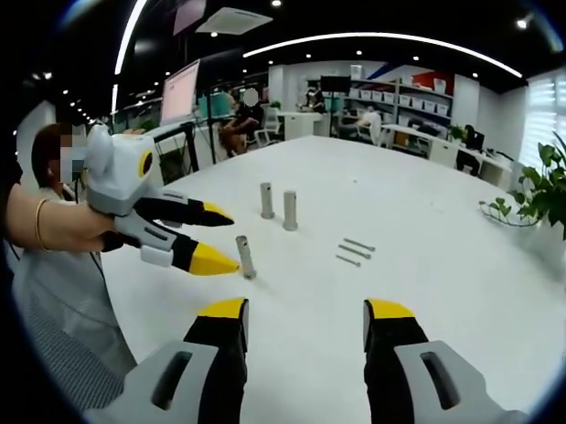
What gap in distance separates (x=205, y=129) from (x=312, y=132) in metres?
2.343

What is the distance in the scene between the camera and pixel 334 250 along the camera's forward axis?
27.7 cm

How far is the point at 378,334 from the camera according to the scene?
0.064 m

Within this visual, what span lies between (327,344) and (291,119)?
147.28 inches

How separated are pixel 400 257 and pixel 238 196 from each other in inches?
13.95

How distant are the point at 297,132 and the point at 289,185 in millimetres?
3303

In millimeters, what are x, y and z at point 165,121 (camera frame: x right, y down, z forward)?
(-543, -411, 700)

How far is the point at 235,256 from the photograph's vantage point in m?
0.274

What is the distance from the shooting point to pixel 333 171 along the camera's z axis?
0.571 meters

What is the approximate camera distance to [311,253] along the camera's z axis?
27.5 centimetres

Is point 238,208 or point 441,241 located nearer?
point 441,241

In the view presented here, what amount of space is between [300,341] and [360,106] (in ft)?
18.518

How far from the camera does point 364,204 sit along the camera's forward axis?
0.394 metres

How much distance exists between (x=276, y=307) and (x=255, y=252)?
9.8 cm

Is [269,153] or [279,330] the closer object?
[279,330]

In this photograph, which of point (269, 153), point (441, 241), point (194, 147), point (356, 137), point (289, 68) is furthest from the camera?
point (289, 68)

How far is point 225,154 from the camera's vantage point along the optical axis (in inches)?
91.01

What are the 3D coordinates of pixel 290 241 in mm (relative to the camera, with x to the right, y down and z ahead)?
(11, 46, 300)

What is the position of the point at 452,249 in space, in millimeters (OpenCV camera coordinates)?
(304, 68, 247)

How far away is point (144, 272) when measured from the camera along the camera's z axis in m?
0.237

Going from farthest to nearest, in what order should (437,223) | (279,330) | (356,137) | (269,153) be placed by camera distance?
1. (356,137)
2. (269,153)
3. (437,223)
4. (279,330)

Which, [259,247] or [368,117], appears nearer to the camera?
[259,247]

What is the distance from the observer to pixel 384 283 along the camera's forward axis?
8.48 inches
